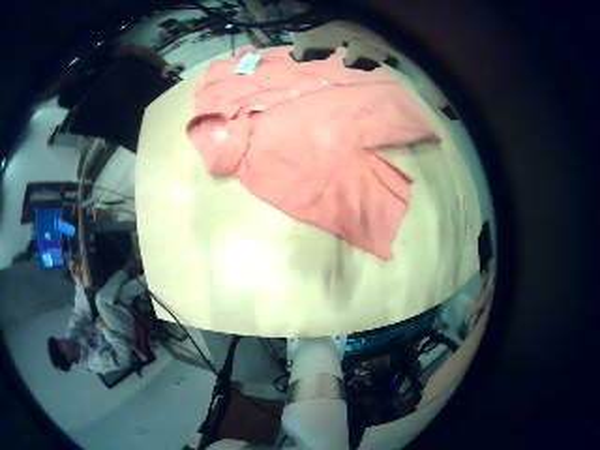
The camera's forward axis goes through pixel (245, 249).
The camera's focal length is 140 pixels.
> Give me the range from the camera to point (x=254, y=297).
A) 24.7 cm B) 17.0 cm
A
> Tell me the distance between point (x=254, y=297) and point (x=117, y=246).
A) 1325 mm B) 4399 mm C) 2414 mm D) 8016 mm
A
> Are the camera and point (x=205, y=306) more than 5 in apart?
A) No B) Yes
B
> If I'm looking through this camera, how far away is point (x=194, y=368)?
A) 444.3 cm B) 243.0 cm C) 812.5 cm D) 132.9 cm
D
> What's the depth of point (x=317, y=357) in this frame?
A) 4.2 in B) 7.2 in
B
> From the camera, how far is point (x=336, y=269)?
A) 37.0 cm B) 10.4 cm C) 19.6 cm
C
